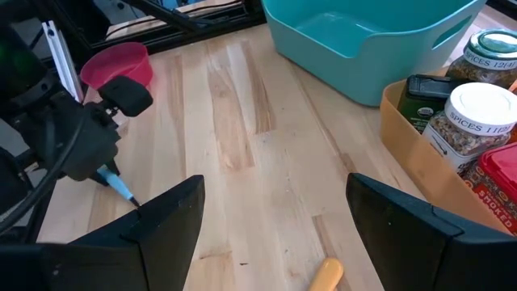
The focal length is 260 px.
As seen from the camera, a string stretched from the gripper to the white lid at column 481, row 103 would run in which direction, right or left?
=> Right.
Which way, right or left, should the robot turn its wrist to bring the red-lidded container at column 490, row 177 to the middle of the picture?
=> Right.
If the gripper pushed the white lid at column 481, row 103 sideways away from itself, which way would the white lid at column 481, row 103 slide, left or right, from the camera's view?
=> Right.
